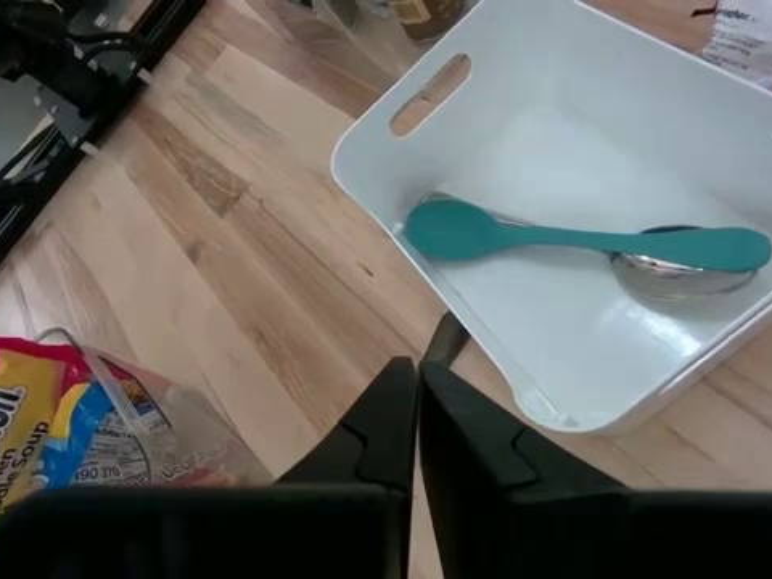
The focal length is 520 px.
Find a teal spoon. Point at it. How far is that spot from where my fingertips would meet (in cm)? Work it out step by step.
Where the fingertips would meet: at (419, 382), depth ~ 10.9 cm
Teal spoon: at (452, 230), depth ~ 30.4 cm
Ahead = object depth - fingertip depth = 30.4 - 10.9 = 19.5 cm
Right of the fingertips ~ 3.8 cm
Down from the fingertips ~ -5.5 cm
Total distance = sqrt(ahead**2 + right**2 + down**2) = sqrt(19.5**2 + 3.8**2 + (-5.5)**2) = 20.6 cm
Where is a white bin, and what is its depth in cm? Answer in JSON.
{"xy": [595, 134], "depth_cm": 29.6}
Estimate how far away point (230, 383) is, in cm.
37.0
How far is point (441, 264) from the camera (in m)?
0.315
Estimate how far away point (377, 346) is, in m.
0.320
